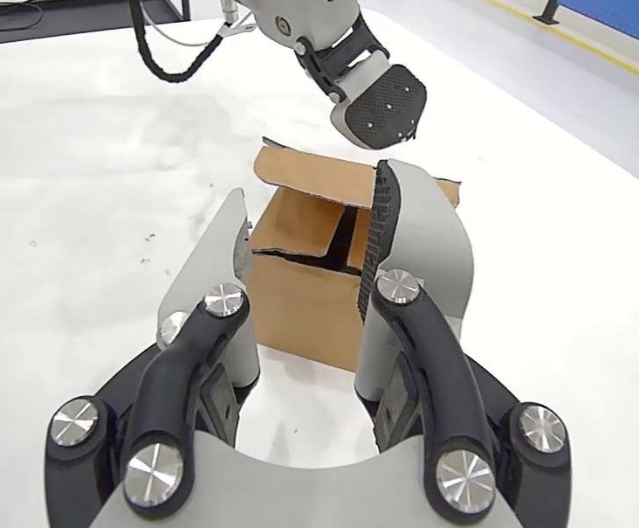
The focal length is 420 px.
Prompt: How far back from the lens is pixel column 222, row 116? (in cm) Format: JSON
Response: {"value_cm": 38.8}

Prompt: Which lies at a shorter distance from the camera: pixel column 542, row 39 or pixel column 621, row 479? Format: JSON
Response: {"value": "pixel column 621, row 479"}

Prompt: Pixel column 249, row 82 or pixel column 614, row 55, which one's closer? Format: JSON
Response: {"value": "pixel column 249, row 82"}

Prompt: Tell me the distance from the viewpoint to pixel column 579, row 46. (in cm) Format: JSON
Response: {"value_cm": 215.2}

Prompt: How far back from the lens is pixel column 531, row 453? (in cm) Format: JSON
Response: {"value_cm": 7.0}

